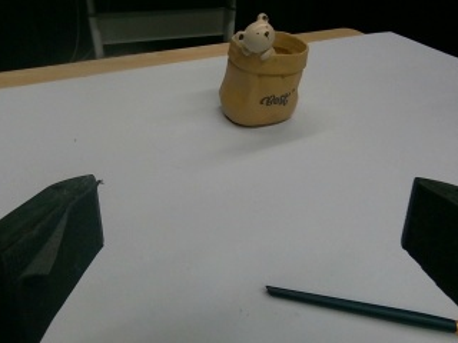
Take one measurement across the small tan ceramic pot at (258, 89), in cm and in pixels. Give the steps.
Real size ≈ 7.1 cm
Opposite edges: (226, 70), (296, 86)
Apparent size = sqrt((296 - 226)^2 + (86 - 70)^2) = 72 px
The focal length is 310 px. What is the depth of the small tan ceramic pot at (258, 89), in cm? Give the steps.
Distance from the camera = focal length * real size / apparent size = 310 * 7.1 / 72 = 30.6 cm
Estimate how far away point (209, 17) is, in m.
1.76
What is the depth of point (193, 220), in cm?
23.0
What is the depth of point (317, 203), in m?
0.25
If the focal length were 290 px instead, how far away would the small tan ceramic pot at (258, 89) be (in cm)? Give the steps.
Distance from the camera = focal length * real size / apparent size = 290 * 7.1 / 72 = 28.6 cm
